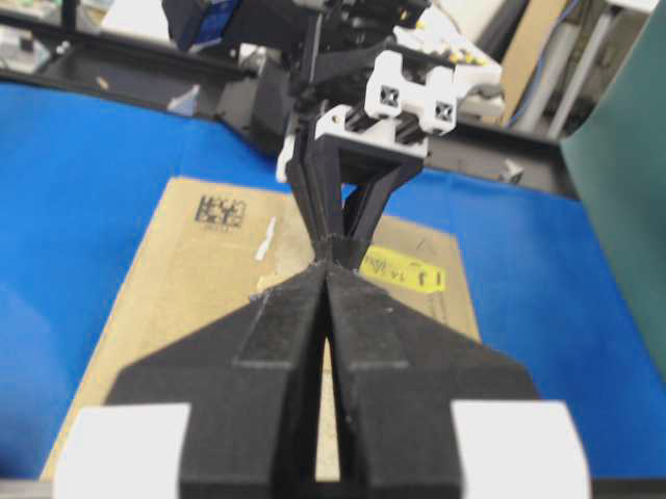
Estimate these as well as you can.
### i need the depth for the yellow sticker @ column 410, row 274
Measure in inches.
Roughly 17.0 in.

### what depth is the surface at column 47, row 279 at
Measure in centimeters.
I'd say 49.9 cm.

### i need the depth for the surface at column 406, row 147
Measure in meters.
I'd say 0.344 m.

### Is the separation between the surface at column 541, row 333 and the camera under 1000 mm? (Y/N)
Y

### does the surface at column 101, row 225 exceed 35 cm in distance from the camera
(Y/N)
Y

